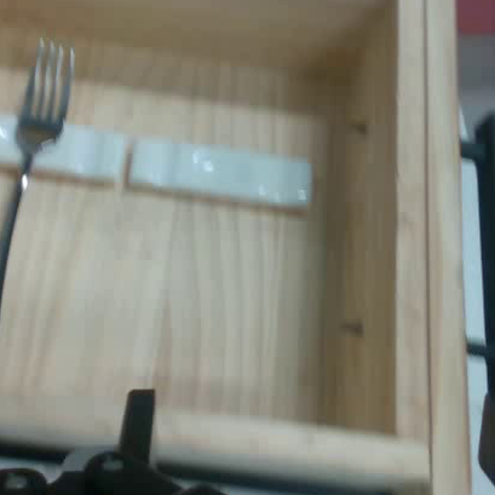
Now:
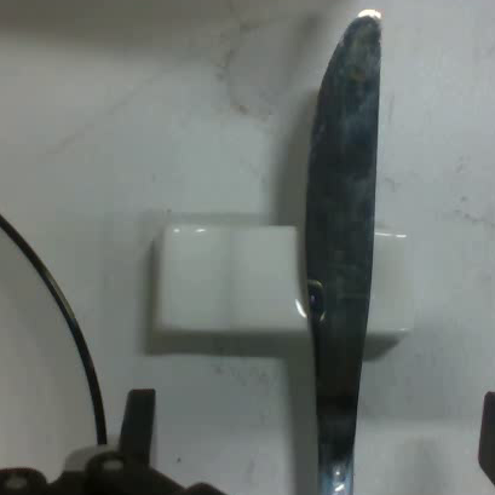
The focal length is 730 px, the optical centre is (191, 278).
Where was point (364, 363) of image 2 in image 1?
out of view
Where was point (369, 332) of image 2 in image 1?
out of view
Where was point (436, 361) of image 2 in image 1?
out of view
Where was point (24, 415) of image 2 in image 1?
out of view
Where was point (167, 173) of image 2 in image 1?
out of view
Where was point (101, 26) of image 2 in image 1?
out of view
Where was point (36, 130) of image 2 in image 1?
out of view
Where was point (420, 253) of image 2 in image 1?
out of view
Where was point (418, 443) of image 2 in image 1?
out of view
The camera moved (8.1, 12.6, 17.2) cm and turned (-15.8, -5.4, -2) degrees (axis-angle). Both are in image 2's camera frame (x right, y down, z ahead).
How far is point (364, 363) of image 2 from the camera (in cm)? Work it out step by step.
In image 1: out of view, so can't triangulate
Depth by eye ≈ 21.3 cm
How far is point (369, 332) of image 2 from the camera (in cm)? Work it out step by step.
In image 1: out of view, so can't triangulate
Depth by eye ≈ 20.0 cm
